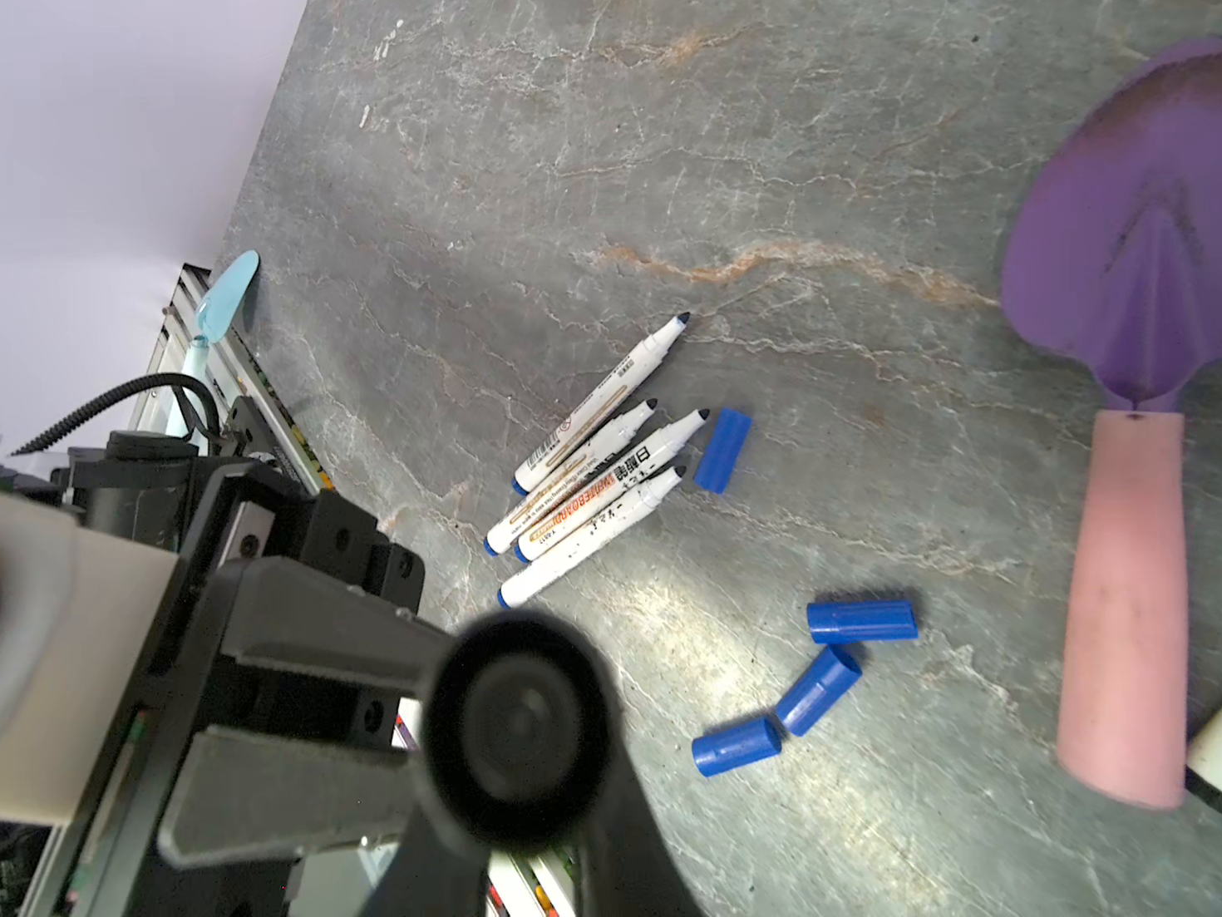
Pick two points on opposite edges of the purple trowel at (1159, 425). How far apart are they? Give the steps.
Real span ≈ 21.0 cm
Edge pixels: (1159, 54), (1159, 808)
Apparent span = 808 - 54 = 754 px
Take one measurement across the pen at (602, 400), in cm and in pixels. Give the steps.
Real span ≈ 12.2 cm
Edge pixels: (517, 488), (688, 313)
Apparent span = sqrt((688 - 517)^2 + (488 - 313)^2) = 245 px
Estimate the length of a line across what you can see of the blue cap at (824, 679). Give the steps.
Real span ≈ 3.7 cm
Edge pixels: (782, 724), (849, 654)
Apparent span = sqrt((849 - 782)^2 + (724 - 654)^2) = 97 px
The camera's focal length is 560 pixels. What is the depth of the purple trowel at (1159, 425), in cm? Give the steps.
Depth = focal length * real span / apparent span = 560 * 21.0 / 754 = 15.6 cm
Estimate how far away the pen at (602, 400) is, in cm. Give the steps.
Depth = focal length * real span / apparent span = 560 * 12.2 / 245 = 27.9 cm
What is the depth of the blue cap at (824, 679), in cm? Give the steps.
Depth = focal length * real span / apparent span = 560 * 3.7 / 97 = 21.4 cm
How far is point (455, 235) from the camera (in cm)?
37.0
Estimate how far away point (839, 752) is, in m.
0.214
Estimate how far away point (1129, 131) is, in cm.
17.3
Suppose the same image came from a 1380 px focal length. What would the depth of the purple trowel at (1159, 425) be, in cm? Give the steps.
Depth = focal length * real span / apparent span = 1380 * 21.0 / 754 = 38.4 cm
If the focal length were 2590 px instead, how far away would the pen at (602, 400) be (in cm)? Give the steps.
Depth = focal length * real span / apparent span = 2590 * 12.2 / 245 = 129.0 cm
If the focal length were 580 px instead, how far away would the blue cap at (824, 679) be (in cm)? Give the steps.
Depth = focal length * real span / apparent span = 580 * 3.7 / 97 = 22.1 cm
